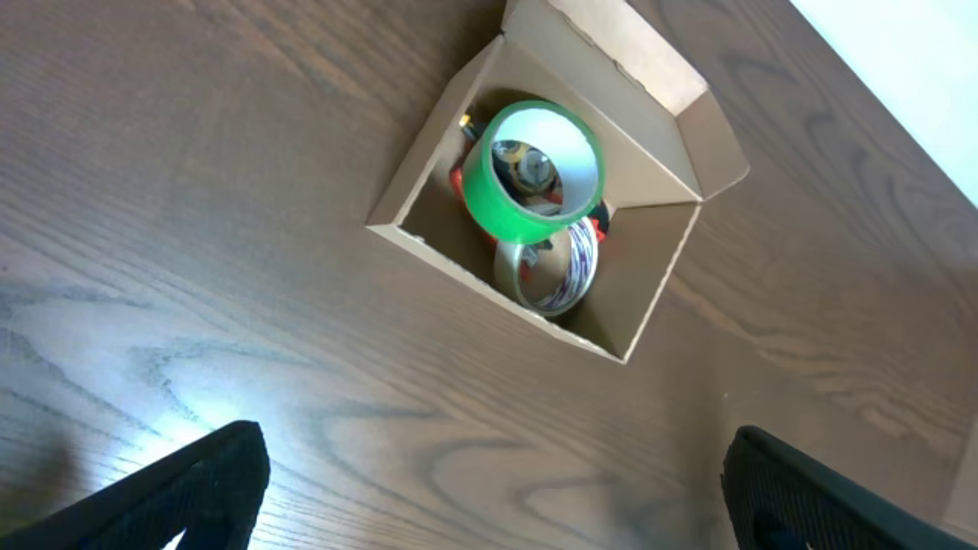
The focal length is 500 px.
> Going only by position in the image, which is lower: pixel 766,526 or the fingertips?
pixel 766,526
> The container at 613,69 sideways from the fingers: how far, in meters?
right: 0.103 m
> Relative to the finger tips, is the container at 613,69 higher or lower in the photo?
higher
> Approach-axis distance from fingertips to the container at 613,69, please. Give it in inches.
15.3 in
